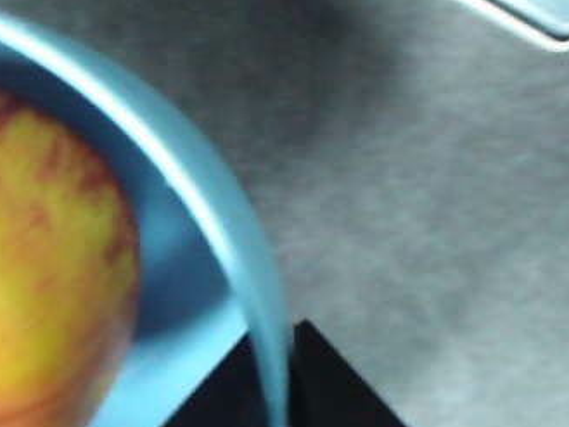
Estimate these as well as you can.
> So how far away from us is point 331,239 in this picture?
16 centimeters.
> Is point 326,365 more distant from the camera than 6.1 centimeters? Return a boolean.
True
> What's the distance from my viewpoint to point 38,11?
16 centimeters.
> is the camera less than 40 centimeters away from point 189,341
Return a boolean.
True
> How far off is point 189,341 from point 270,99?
5 centimeters.
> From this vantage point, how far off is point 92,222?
10 centimeters.
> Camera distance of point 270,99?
15 centimeters.
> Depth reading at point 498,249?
15 centimeters.
